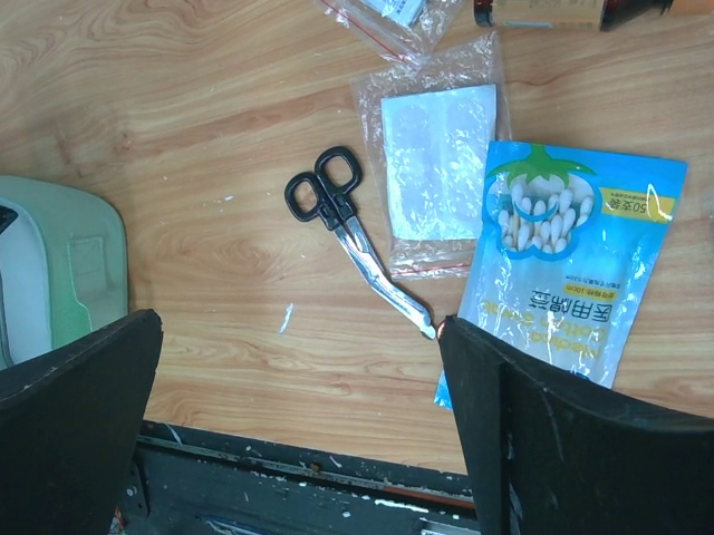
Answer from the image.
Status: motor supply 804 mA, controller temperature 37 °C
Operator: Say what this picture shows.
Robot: It shows first-aid supplies spread out on a wooden surface, viewed from above between two dark gripper fingers.
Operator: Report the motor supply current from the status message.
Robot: The motor supply current is 804 mA.
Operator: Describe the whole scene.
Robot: A pair of black-handled scissors lies on a wood-grain tabletop beside a clear plastic packet with a white pad inside and a blue bag of cotton swabs. Part of a brown bottle shows at the top edge, and a pale green case sits at the left. Two dark gripper fingers reach in from the bottom corners.
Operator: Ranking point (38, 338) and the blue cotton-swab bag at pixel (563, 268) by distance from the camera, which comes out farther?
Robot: point (38, 338)
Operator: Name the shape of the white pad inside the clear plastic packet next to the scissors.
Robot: Roughly rectangular
